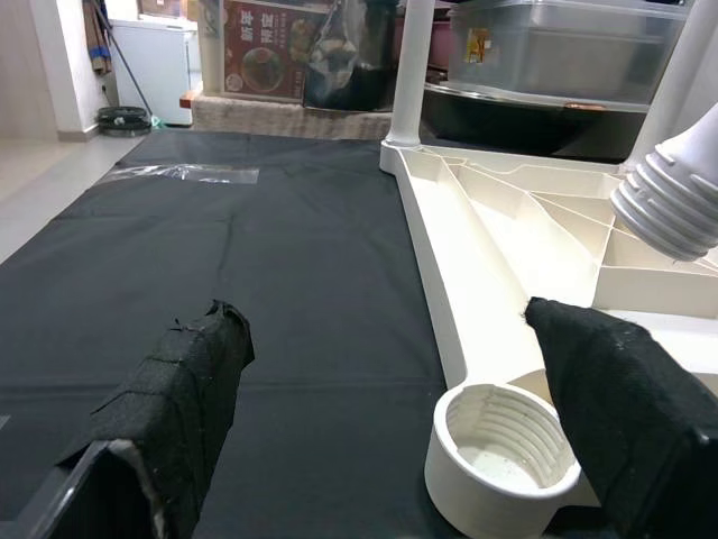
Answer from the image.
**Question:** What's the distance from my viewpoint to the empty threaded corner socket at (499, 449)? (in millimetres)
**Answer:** Depth: 198 millimetres.

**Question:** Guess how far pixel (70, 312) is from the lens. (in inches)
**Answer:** Somewhere near 10.7 inches.

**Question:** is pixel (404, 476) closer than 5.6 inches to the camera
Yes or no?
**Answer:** No

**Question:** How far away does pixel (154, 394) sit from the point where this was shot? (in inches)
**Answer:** Roughly 2.6 inches from the viewpoint.

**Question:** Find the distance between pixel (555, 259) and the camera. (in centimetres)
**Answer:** Estimated at 37.8 centimetres.

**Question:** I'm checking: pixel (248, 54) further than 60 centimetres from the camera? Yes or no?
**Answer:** Yes

